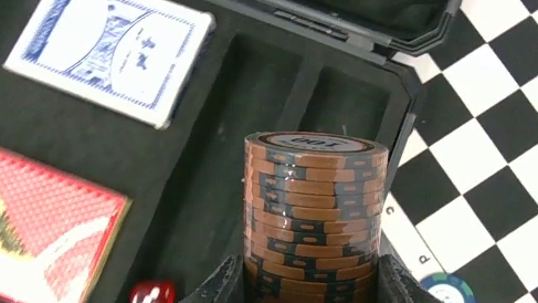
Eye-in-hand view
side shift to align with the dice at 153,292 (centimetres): 8.2 left
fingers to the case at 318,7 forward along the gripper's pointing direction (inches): 6.8
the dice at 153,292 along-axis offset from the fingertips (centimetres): 3.8
